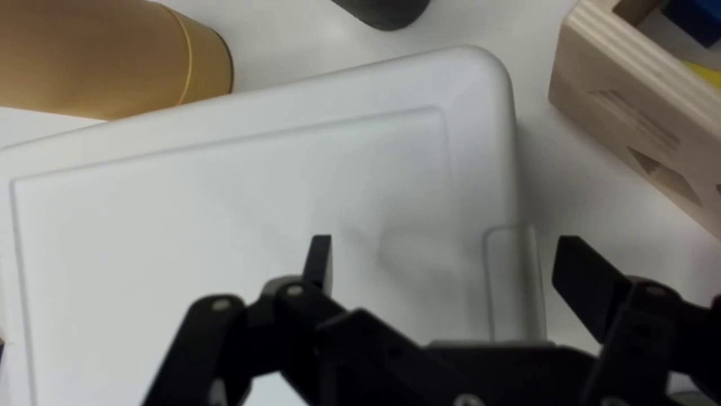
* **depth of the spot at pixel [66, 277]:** 224 millimeters
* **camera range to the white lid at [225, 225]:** 189 millimeters
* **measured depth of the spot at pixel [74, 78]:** 237 millimeters
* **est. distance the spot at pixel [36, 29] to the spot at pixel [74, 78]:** 32 millimeters
